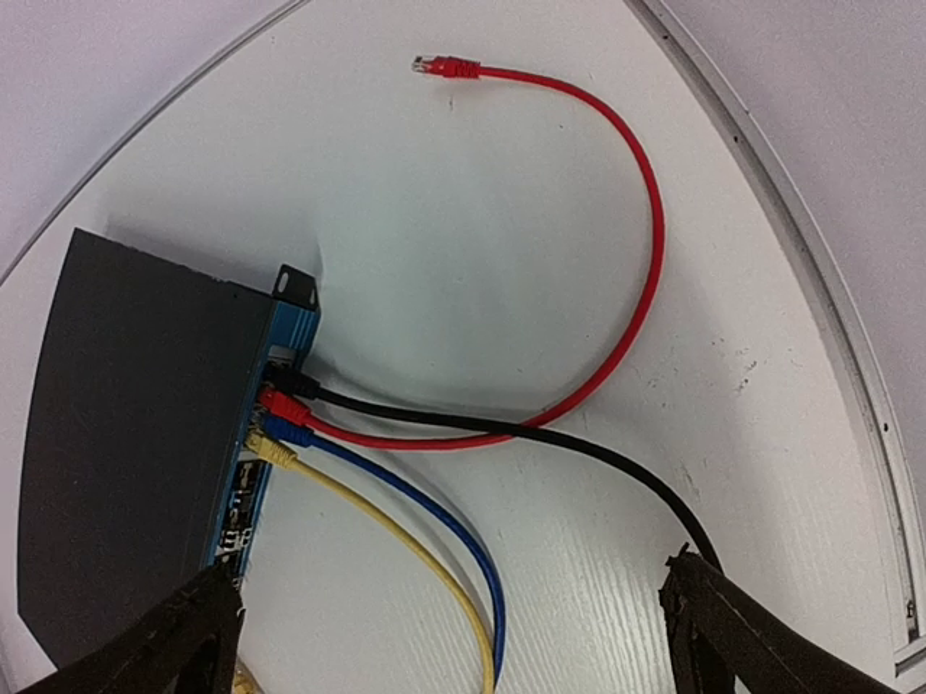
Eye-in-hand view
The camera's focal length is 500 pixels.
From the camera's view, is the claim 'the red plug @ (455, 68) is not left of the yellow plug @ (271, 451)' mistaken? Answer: No
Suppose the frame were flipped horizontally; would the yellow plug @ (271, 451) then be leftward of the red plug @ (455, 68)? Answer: No
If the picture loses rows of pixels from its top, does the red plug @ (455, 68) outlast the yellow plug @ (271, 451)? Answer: No
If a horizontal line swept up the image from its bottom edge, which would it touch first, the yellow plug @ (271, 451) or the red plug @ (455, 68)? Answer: The yellow plug
